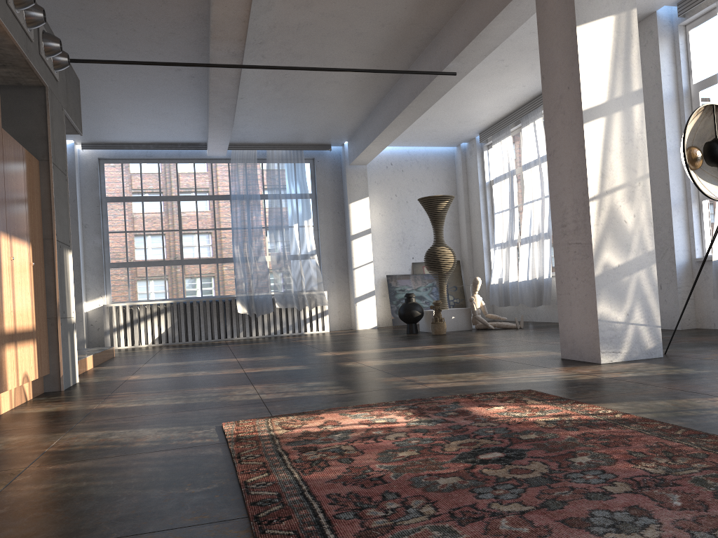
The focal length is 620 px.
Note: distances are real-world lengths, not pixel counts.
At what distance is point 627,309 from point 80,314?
10174 mm

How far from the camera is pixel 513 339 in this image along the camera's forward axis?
7.86 m

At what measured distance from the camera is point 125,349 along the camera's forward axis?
11.3 metres

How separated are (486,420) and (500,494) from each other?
1.08 metres

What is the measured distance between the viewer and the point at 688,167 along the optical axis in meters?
4.44

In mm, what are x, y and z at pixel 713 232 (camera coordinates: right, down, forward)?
(3756, -569, 7111)

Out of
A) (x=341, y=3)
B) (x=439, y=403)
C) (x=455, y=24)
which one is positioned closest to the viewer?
(x=439, y=403)

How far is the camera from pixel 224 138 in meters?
10.7

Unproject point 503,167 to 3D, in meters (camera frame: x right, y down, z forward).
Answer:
(2.35, -2.30, 12.41)

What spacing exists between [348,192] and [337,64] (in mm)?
4573

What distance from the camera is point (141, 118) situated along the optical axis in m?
10.6

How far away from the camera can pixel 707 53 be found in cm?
742

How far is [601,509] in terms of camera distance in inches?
66.9

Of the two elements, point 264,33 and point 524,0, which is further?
point 264,33

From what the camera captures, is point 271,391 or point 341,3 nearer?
point 271,391

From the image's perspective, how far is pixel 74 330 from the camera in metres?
6.10

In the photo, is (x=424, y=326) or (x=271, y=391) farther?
(x=424, y=326)

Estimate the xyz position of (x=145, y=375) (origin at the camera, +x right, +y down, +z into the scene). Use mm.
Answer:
(-2438, 949, 6311)

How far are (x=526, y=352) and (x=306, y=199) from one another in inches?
313

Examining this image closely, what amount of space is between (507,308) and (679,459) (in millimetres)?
10680

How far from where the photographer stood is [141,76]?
8.71 meters

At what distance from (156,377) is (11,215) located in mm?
2134

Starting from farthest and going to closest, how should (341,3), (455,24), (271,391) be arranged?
(455,24) > (341,3) > (271,391)
